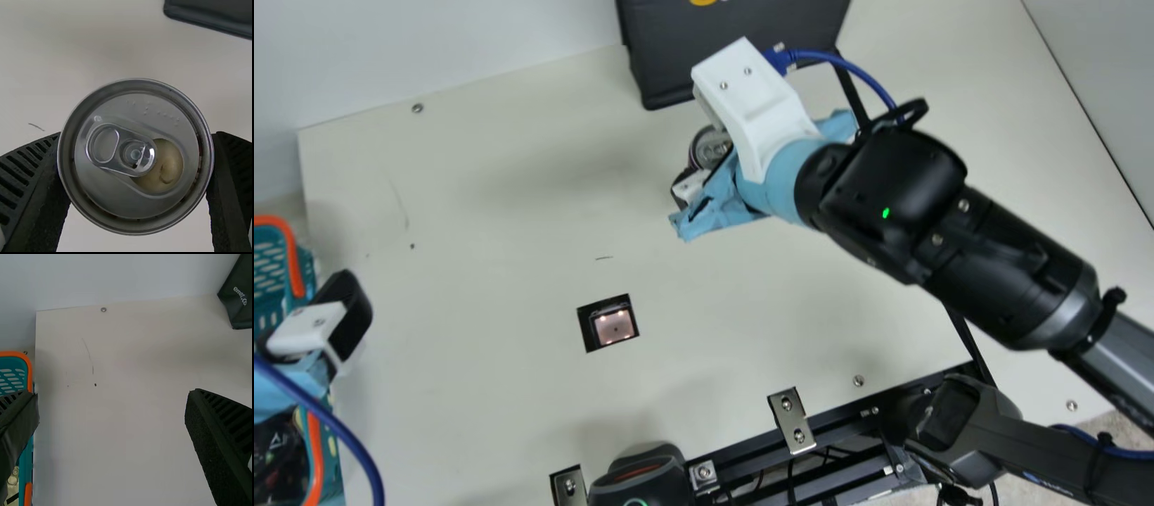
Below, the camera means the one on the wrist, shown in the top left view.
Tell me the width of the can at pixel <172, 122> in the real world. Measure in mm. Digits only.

53

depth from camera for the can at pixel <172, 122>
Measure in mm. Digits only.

101

